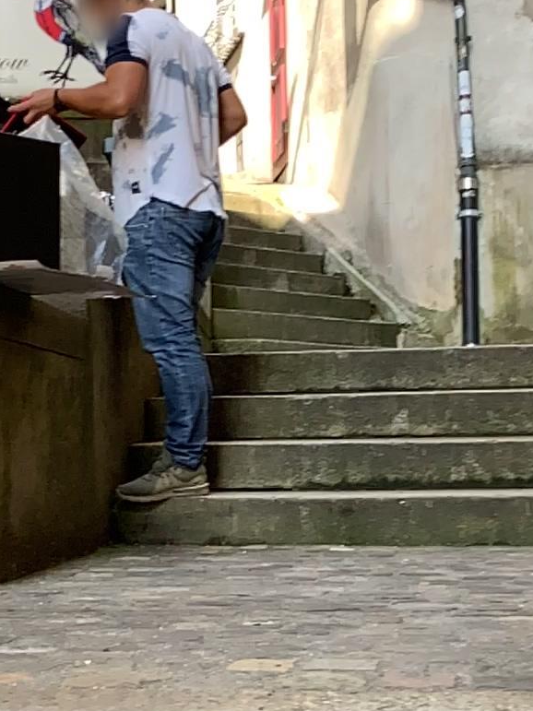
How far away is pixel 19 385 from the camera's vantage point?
10.7 ft

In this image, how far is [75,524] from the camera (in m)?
3.82

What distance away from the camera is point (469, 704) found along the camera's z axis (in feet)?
5.23

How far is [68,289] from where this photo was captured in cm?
326

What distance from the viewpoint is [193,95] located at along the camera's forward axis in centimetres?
448

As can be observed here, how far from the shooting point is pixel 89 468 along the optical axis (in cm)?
403

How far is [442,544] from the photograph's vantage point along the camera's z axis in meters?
3.85

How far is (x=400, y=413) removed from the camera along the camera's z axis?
4782 millimetres
